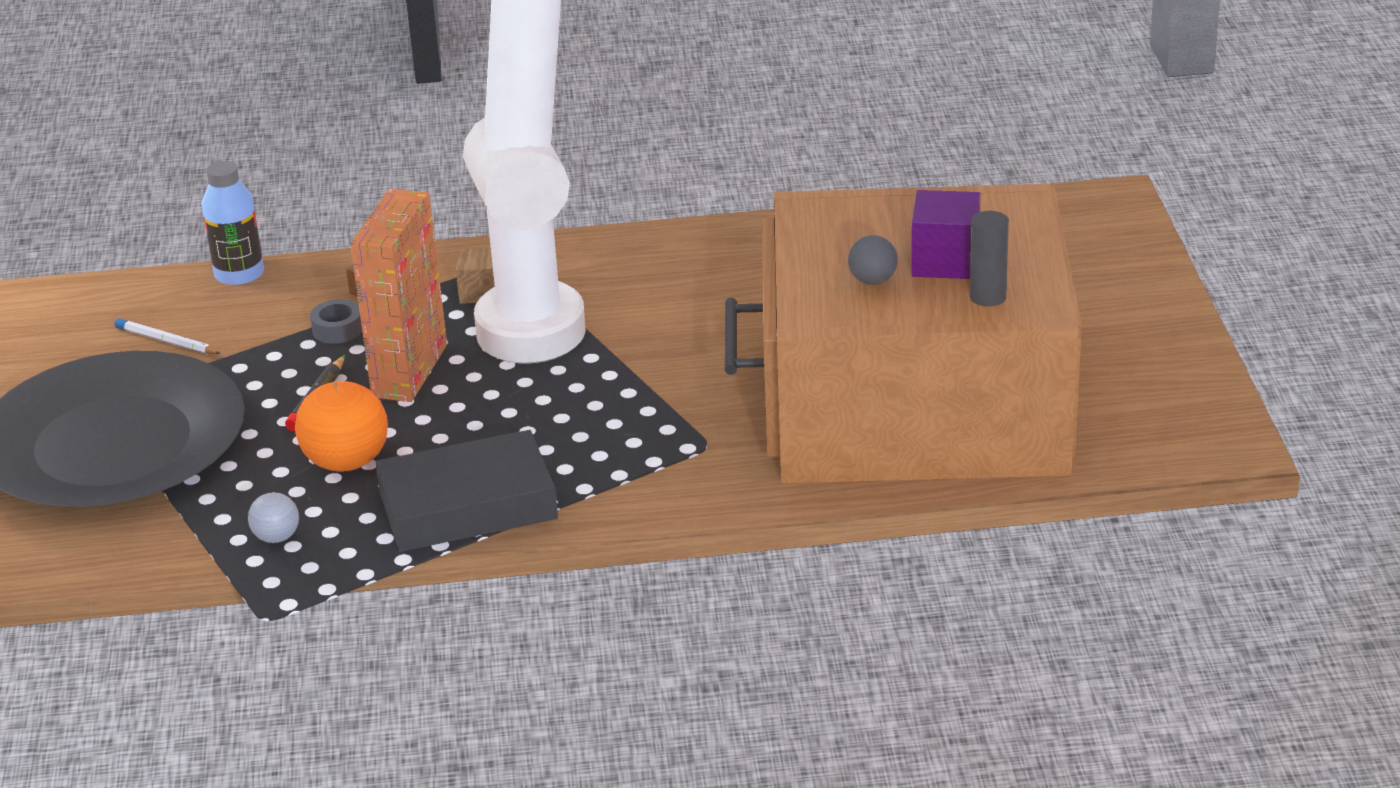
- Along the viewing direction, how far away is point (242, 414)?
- I'd say 2.35 m.
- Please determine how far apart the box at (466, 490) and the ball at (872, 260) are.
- Roughly 0.40 m.
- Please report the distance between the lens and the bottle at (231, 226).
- 2.54 m.
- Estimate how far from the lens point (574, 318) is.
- The camera is 2.44 m from point (574, 318).
